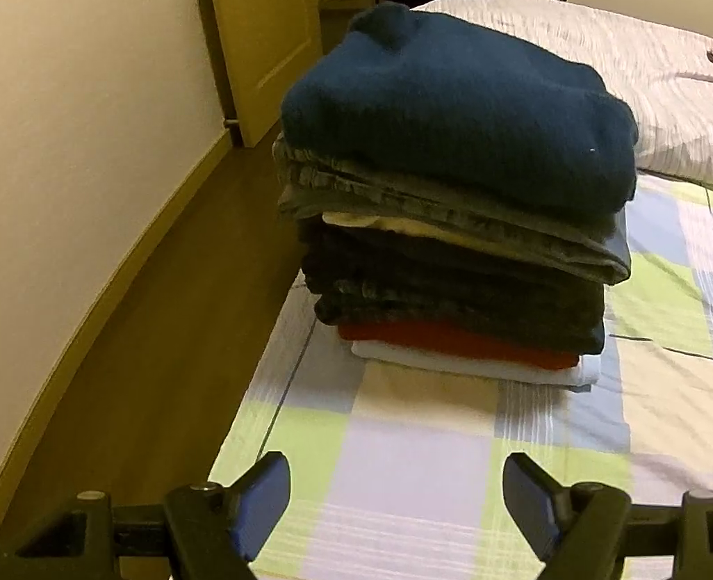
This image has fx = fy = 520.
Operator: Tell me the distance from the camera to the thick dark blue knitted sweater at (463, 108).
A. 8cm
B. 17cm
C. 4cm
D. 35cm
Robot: D. 35cm
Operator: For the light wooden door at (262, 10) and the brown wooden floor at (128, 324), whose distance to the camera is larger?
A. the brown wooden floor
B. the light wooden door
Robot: B. the light wooden door
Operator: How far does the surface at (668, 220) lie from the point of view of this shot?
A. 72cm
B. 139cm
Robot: A. 72cm
